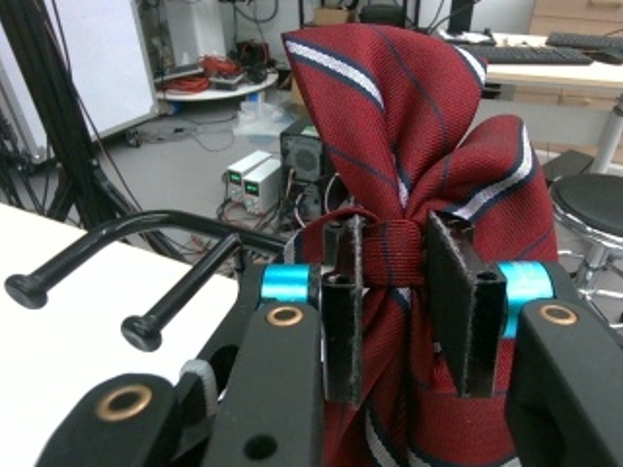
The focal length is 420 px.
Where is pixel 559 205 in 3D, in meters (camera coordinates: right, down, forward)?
(0.588, -0.067, 0.949)

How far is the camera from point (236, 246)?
15.6cm

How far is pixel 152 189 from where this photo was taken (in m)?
1.914

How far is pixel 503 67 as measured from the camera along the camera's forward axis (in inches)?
44.18

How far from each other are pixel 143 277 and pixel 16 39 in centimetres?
98.5

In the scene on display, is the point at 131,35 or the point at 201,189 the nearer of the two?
the point at 201,189

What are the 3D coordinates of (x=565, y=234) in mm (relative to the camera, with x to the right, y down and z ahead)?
(967, 4, 1523)

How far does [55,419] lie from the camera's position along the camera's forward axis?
1.022 ft

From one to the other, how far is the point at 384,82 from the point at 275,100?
9.372ft

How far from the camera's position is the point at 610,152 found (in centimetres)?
145.2

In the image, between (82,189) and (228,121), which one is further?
(228,121)

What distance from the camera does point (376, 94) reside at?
9.2 cm

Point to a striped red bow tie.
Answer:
(405, 127)

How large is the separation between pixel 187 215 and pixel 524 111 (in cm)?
165.3

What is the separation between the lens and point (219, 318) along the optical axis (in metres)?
0.411

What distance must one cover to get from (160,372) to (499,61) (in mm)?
1189

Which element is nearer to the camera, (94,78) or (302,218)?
(302,218)

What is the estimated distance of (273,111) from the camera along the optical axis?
2.621m
